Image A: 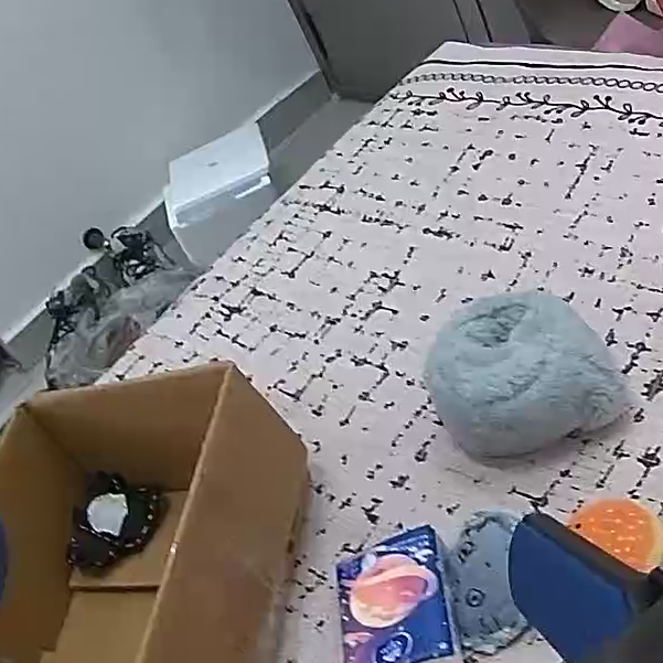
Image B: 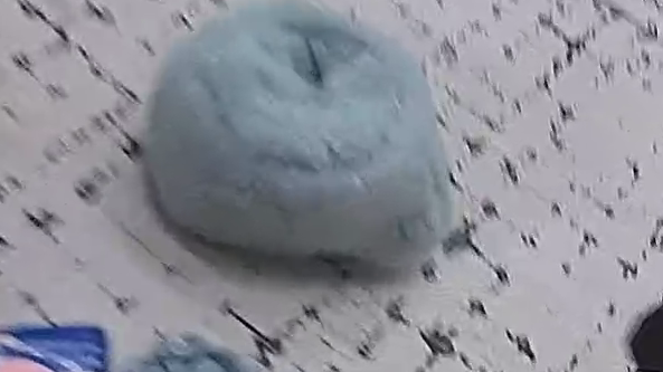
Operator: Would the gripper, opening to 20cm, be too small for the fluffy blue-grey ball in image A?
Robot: no
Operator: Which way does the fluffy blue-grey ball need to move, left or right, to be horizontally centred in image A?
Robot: left
